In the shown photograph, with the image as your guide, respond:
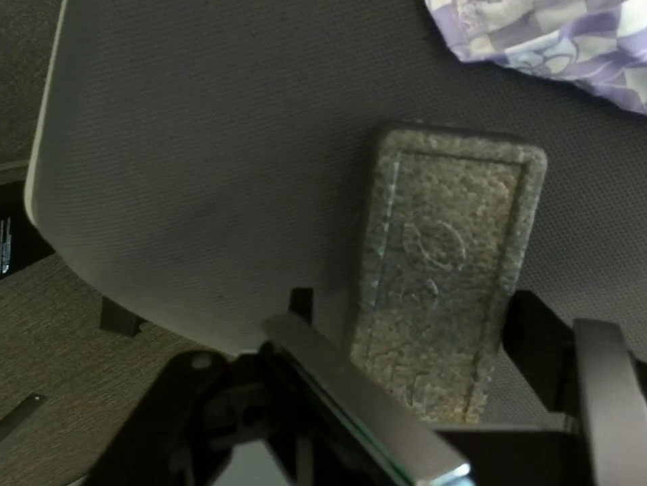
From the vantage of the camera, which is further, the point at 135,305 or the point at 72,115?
the point at 135,305

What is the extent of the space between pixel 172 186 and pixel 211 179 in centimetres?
1.5

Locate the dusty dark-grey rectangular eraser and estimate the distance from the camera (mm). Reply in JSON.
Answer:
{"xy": [443, 256], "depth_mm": 161}

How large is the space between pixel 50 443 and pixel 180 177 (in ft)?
4.061

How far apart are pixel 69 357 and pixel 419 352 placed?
111.0 centimetres

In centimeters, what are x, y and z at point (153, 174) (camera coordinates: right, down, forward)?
(-6.3, -2.5, 18.4)

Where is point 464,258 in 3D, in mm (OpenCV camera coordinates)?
(45, 5, 160)

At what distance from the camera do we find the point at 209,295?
0.203 meters

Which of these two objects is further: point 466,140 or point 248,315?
point 248,315

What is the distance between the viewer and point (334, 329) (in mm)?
204

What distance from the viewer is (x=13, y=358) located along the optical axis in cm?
108.9

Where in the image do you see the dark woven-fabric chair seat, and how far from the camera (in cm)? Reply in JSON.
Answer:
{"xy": [204, 169], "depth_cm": 18.2}

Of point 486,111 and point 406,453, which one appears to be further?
point 486,111

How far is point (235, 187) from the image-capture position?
184 millimetres

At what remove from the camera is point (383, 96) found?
16.9 centimetres

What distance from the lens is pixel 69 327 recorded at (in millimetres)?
1064

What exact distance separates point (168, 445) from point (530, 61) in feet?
0.469

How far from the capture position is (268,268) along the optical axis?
0.643ft

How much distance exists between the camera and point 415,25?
0.161m
